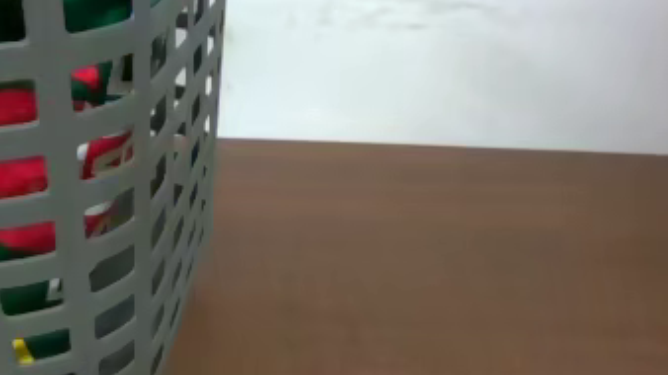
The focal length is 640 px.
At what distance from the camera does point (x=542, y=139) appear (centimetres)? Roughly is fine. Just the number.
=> 64
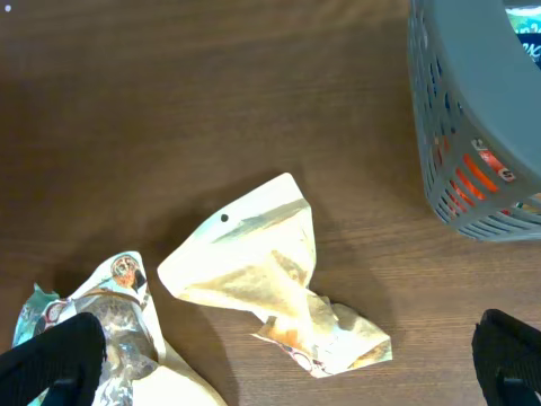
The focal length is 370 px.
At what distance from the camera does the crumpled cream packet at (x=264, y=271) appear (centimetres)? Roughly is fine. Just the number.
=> 33
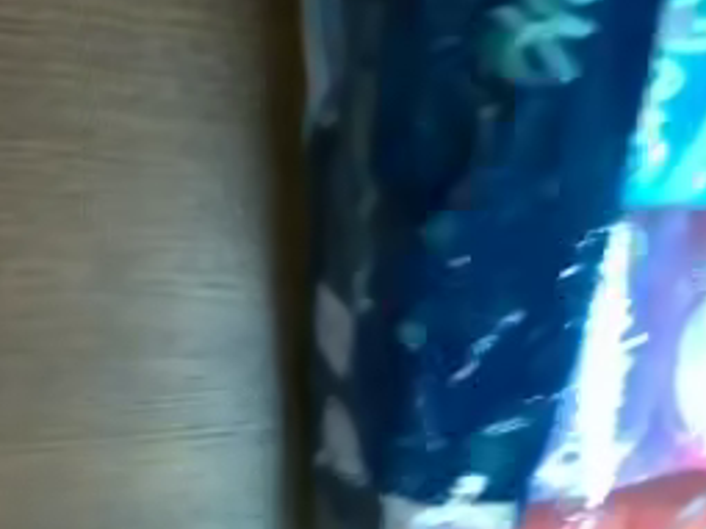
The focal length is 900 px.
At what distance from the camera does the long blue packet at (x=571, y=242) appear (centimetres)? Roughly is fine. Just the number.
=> 13
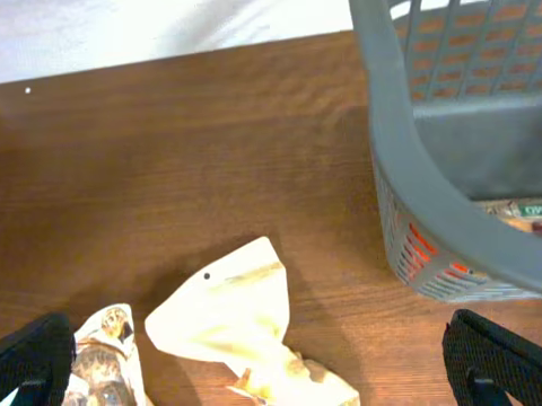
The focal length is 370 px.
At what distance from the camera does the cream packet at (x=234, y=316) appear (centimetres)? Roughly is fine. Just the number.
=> 36
